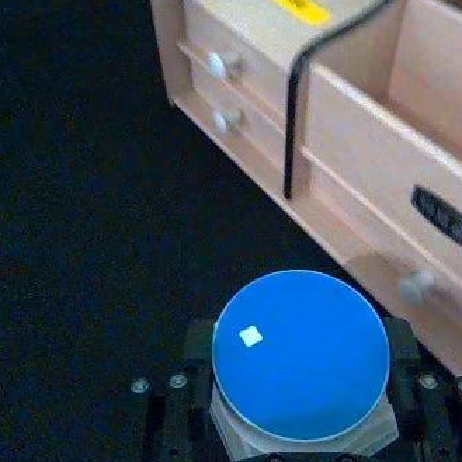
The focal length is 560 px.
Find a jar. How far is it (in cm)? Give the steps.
Position in the image: (299, 354)
Edge pixels: (213, 367), (390, 360)
Size in the image = sqrt((390 - 213)**2 + (367 - 360)**2) = 177 px
Actual size ~ 4.7 cm
Distance from the camera = focal length * actual size / size in the image = 560 * 4.7 / 177 = 14.9 cm
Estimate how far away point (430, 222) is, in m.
0.209
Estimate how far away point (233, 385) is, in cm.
14.4
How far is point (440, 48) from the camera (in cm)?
24.1
